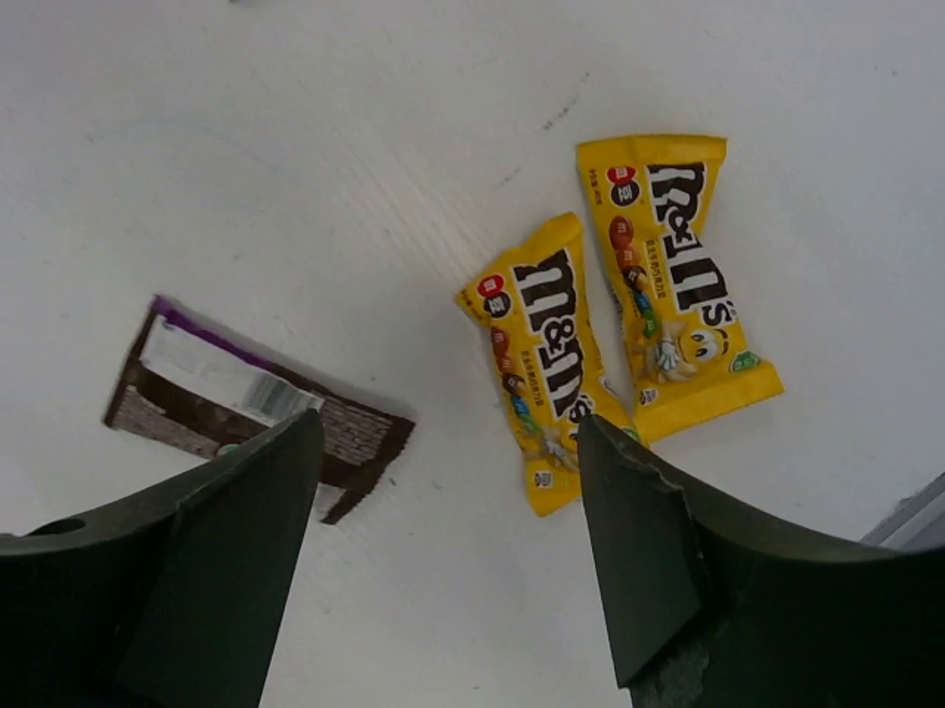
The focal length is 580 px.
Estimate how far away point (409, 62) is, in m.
0.256
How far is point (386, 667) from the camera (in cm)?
29.2
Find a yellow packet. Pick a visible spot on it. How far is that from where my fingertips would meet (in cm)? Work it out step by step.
Where the fingertips would meet: at (448, 427), depth ~ 14.9 cm
Yellow packet: at (647, 183), depth ~ 25.3 cm
Forward = object depth - fingertip depth = 25.3 - 14.9 = 10.4 cm
Right of the fingertips ~ 8.3 cm
Down from the fingertips ~ -9.5 cm
Straight-line distance = sqrt(forward**2 + right**2 + down**2) = sqrt(10.4**2 + 8.3**2 + (-9.5)**2) = 16.3 cm
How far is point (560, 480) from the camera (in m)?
0.273
